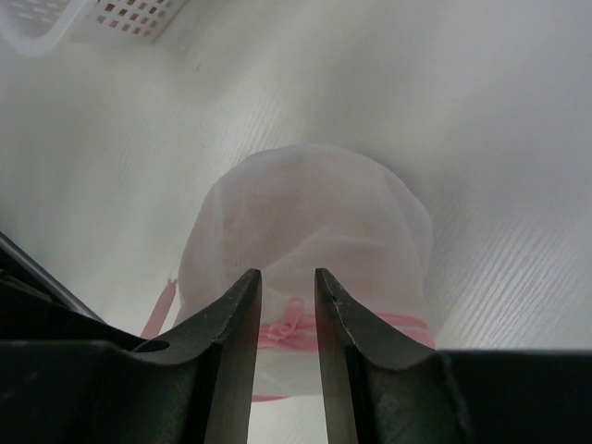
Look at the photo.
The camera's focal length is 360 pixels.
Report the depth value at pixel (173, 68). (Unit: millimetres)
317 mm
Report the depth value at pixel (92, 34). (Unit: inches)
10.0 in
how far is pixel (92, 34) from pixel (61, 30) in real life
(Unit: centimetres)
3.5 cm
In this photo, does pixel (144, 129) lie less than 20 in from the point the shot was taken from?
yes
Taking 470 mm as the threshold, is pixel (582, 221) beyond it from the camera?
no
